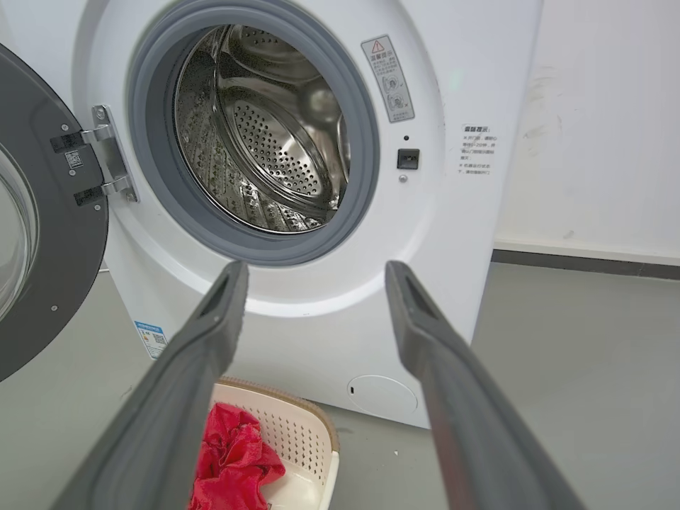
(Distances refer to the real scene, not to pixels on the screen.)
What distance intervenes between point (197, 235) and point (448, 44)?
0.412 m

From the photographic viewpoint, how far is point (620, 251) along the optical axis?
94.5cm

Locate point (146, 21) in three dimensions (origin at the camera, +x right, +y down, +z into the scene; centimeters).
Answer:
(-22.1, -26.8, 37.4)

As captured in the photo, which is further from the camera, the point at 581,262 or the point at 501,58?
the point at 581,262

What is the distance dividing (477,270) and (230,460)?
437 mm

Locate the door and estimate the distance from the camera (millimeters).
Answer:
(71,212), 434 millimeters

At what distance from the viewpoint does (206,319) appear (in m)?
0.084

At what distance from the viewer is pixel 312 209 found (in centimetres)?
84.5

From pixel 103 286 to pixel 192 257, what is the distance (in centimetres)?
68.2

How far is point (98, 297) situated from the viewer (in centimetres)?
97.7

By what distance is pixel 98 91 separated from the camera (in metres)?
0.434

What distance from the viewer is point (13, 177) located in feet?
1.209

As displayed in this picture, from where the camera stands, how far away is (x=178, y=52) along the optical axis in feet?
1.359

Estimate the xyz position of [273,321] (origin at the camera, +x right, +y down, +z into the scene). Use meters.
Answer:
(-0.109, 0.106, 0.552)

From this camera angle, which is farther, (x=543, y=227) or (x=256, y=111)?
(x=543, y=227)

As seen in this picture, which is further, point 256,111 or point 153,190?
point 256,111

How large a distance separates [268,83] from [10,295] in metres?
0.606

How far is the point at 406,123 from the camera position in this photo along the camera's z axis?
0.366 metres

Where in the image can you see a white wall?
(631, 127)
